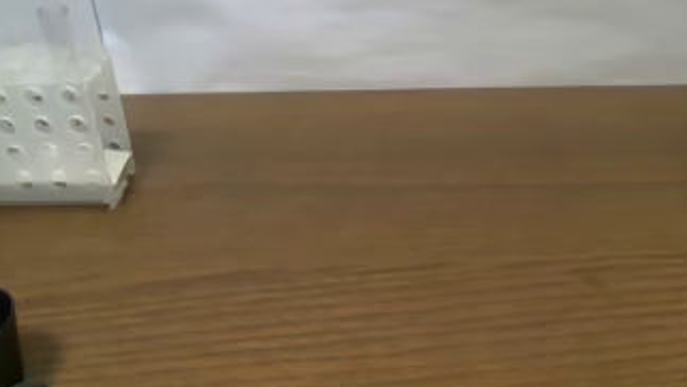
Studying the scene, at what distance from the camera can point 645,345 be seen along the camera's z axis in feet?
1.126

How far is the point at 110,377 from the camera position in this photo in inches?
13.53

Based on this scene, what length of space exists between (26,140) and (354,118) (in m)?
0.243

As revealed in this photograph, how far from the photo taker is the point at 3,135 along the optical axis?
0.459 meters

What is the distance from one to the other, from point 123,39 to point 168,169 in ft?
0.518

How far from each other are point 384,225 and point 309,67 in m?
0.230

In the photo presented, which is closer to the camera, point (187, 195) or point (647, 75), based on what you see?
point (187, 195)

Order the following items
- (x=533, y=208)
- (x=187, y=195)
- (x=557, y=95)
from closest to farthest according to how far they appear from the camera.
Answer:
1. (x=533, y=208)
2. (x=187, y=195)
3. (x=557, y=95)

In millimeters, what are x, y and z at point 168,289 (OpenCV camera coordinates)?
(-97, 54, 401)

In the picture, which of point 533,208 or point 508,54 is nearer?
point 533,208

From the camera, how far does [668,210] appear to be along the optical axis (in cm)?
44.9

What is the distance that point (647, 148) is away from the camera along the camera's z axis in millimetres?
523

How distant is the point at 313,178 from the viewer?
19.75 inches

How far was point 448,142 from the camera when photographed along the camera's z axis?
0.544m

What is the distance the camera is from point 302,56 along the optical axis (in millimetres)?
622

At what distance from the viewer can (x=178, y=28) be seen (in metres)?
0.610

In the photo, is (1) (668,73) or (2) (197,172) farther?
(1) (668,73)

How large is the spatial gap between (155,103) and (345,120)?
0.170 meters

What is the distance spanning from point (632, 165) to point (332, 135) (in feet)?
0.751

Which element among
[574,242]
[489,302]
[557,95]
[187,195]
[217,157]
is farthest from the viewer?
[557,95]

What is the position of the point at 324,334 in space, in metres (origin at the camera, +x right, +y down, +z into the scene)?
(-0.009, 0.073, 0.363)

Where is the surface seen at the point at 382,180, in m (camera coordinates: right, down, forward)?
(0.028, -0.009, 0.495)

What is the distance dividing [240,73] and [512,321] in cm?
36.4
